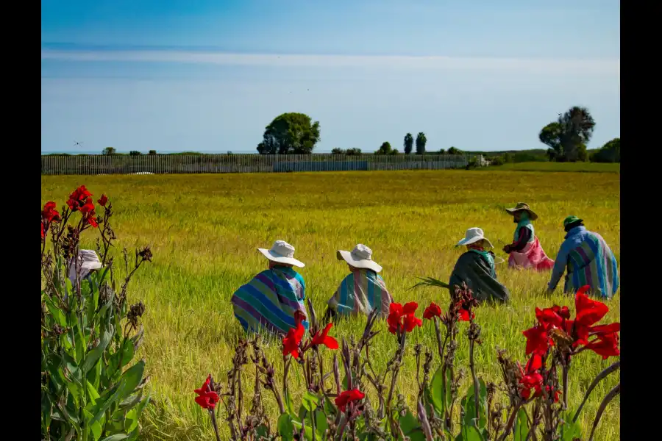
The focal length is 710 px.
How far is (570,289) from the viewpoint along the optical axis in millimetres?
8094

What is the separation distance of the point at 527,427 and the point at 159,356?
387 centimetres

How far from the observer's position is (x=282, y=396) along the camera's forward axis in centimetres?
457

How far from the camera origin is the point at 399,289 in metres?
8.61

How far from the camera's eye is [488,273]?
7.30 metres

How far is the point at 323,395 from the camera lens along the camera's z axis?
6.91 feet

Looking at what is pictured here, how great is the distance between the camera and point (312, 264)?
1098 cm

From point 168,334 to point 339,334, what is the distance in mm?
1477

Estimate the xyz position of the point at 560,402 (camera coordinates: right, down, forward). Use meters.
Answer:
(0.59, 0.47, 1.81)

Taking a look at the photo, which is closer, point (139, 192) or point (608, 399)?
point (608, 399)

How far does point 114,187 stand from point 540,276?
31999 mm

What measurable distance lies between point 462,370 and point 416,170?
255 ft

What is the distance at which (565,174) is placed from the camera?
61.9 m

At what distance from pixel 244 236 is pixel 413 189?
80.8ft

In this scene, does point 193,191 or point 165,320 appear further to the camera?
point 193,191

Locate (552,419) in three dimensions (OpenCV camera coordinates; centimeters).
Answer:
(49, 44, 156)

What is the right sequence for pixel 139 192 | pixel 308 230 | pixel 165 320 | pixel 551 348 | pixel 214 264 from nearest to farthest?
1. pixel 551 348
2. pixel 165 320
3. pixel 214 264
4. pixel 308 230
5. pixel 139 192

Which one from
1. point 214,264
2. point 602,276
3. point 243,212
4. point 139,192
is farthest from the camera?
point 139,192

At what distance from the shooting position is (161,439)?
3904mm

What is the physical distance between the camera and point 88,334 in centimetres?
370

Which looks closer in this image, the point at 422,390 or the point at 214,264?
the point at 422,390

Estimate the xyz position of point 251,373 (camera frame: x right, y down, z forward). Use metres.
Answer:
(-0.56, 1.09, 5.03)

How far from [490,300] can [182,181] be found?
41538 mm
